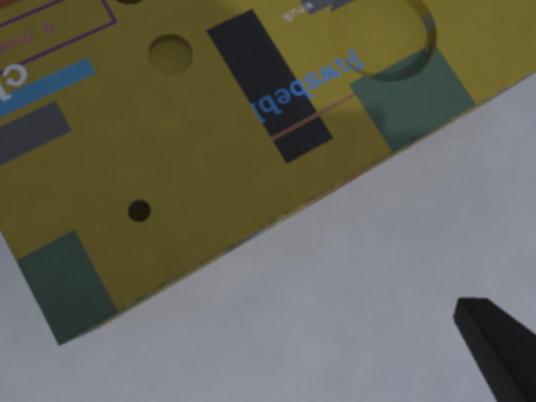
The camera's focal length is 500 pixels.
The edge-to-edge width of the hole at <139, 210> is 0.6 centimeters.
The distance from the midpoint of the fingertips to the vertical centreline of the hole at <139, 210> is 3.2 centimeters.
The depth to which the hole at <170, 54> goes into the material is 0.4 centimeters.
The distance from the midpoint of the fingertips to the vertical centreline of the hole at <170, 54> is 7.3 centimeters.
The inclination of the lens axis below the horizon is 75 degrees.
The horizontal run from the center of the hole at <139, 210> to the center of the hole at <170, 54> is 4.7 centimeters.
